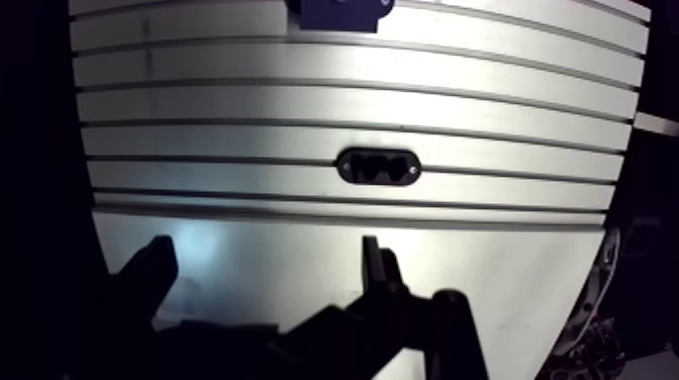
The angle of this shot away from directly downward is 23°.
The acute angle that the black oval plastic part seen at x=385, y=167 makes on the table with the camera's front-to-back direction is 90°.
